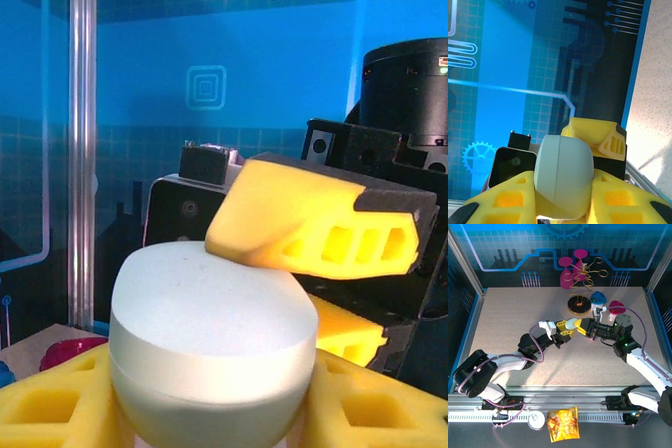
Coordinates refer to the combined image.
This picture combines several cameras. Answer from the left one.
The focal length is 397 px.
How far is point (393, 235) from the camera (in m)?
0.11
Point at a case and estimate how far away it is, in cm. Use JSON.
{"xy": [205, 360], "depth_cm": 6.5}
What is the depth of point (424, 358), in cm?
61.2
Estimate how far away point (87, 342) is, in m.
0.48
